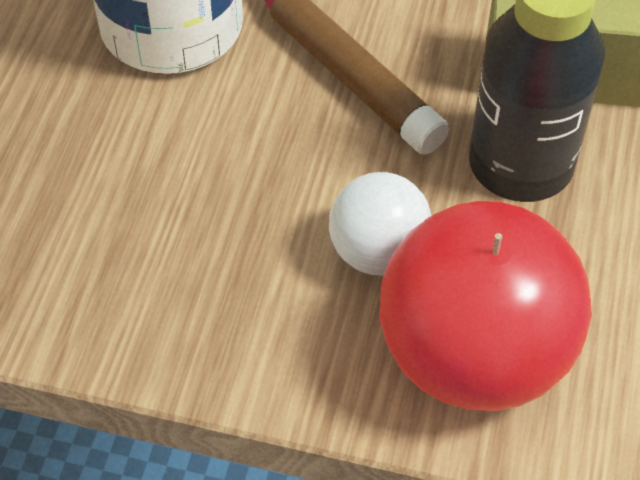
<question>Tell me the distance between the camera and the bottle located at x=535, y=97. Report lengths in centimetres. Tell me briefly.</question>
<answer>It's roughly 52.4 centimetres from the lens.</answer>
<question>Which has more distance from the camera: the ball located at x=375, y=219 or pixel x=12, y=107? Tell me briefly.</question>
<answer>Pixel x=12, y=107 lies farther out.</answer>
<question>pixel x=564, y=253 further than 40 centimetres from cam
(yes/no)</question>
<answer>Yes</answer>
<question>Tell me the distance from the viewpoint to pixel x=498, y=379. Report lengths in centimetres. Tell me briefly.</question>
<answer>I'd estimate 47.7 centimetres.</answer>
